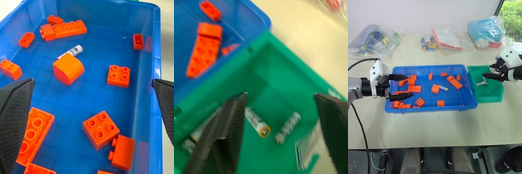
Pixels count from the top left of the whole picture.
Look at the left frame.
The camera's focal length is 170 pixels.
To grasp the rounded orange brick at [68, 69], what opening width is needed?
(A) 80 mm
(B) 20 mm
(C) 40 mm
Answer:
(C) 40 mm
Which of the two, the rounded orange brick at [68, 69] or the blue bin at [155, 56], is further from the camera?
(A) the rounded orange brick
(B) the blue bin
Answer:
(A) the rounded orange brick
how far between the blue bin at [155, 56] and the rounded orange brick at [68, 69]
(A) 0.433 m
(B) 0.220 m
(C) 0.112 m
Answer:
(C) 0.112 m
